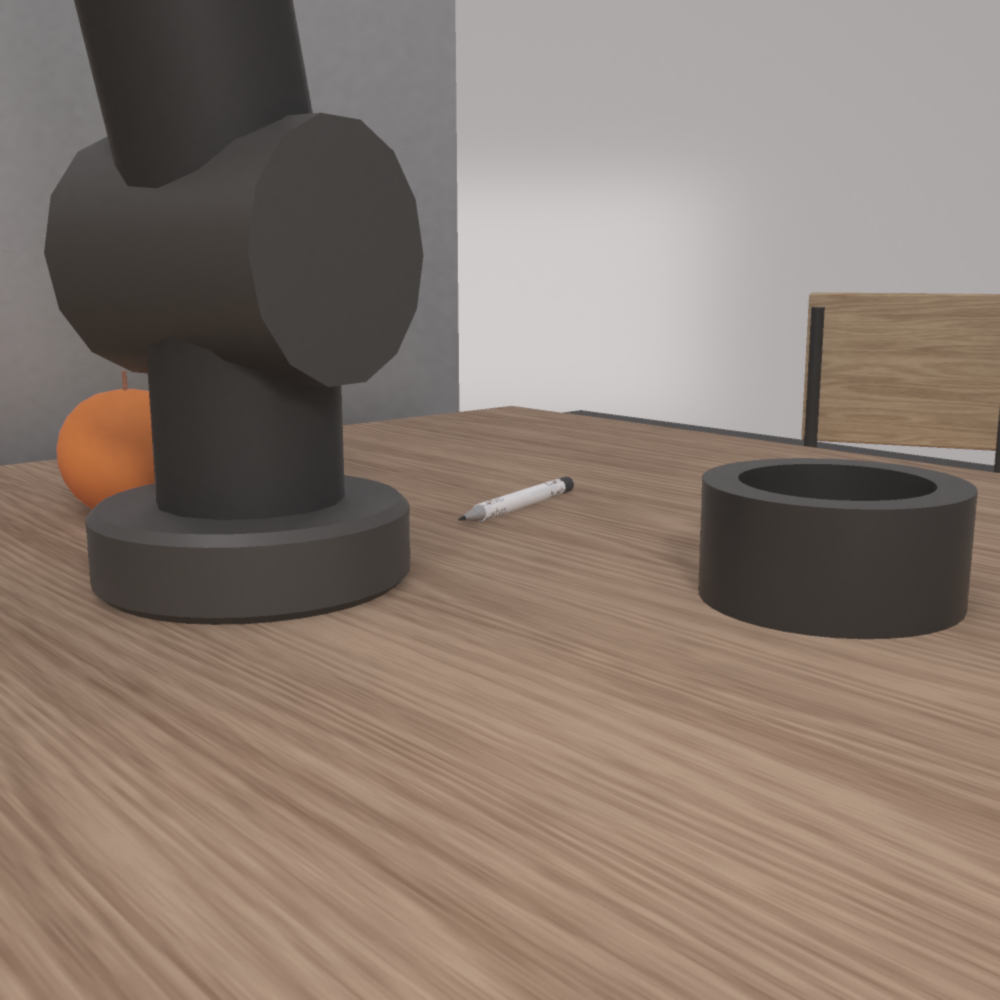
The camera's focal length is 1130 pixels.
[request] distance camera pixel column 74, row 667
Use centimeters.
[reply] 38.1 centimetres
[request] Please give distance of pixel column 141, row 83 from pixel column 838, row 468. Use centimeters.
[reply] 31.4 centimetres
[request] What's the range from the camera to the pen at column 518, row 499? Use centimeters.
[reply] 61.3 centimetres
[request] Depth to pixel column 141, row 83, please. Use centimeters.
[reply] 39.8 centimetres
